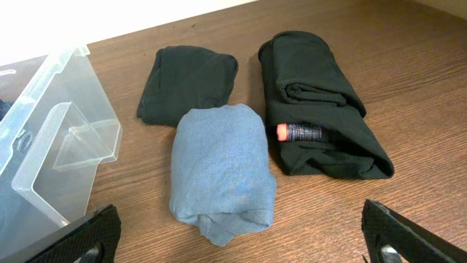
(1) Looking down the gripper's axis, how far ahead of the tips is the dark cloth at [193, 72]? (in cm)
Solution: ~23.2 centimeters
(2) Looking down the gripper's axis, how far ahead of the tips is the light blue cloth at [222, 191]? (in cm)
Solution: ~7.5 centimeters
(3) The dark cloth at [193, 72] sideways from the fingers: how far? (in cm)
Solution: left by 4.9 centimeters
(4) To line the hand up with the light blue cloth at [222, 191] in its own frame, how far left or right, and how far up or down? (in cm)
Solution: left by 0.7 centimeters, then down by 4.7 centimeters
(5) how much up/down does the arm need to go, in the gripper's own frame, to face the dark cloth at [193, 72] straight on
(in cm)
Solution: up by 1.3 centimeters
